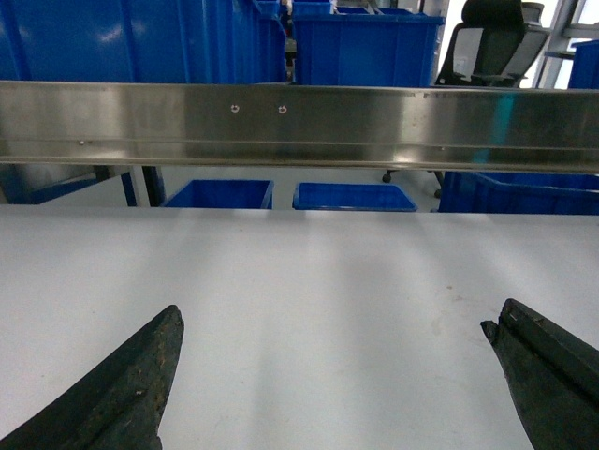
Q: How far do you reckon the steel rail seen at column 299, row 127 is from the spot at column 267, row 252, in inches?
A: ~6.3 inches
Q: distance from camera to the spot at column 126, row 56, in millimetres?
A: ~437 millimetres
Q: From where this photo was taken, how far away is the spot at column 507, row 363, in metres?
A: ~0.091 metres
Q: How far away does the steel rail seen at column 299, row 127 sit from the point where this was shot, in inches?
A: ~18.2 inches
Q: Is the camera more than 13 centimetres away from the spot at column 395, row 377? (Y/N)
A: Y
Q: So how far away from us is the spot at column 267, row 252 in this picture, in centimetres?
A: ~47.3 centimetres
